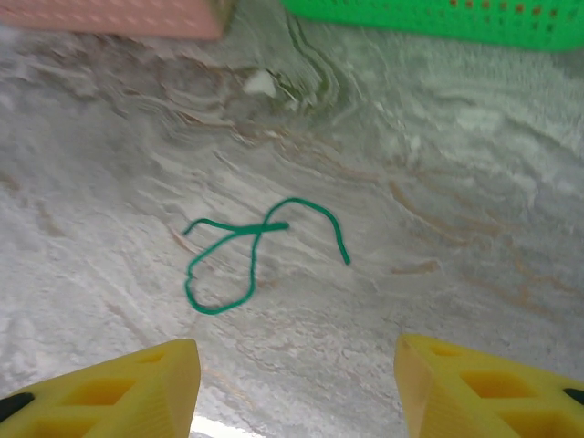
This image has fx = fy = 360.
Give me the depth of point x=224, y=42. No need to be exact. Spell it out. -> Twenty-four centimetres.
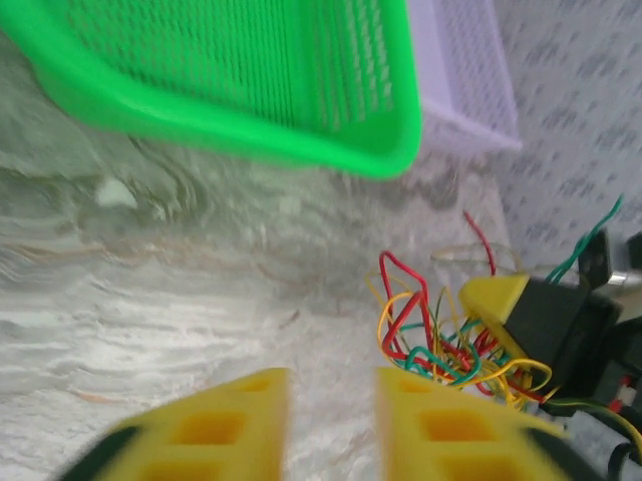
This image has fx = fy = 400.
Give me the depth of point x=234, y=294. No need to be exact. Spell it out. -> Twenty-seven centimetres.
